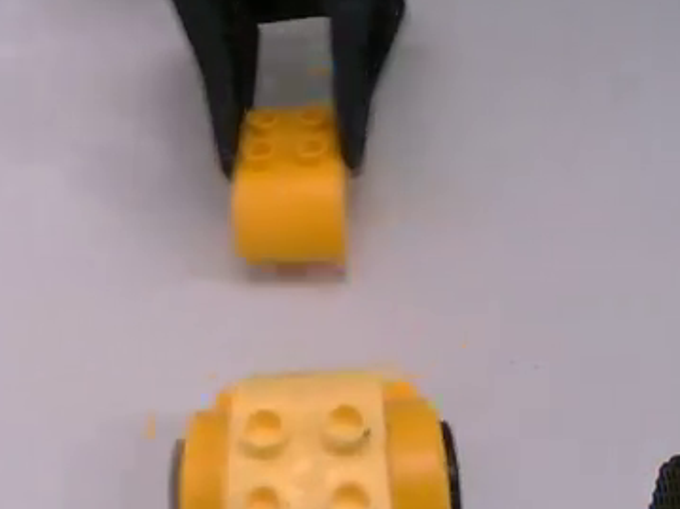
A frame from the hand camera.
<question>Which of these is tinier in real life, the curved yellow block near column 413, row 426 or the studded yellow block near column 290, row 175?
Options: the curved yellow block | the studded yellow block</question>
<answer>the curved yellow block</answer>
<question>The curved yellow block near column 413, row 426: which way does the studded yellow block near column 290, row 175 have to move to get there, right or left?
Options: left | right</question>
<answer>right</answer>
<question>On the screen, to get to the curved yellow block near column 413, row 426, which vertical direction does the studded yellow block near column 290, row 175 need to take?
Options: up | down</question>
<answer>down</answer>
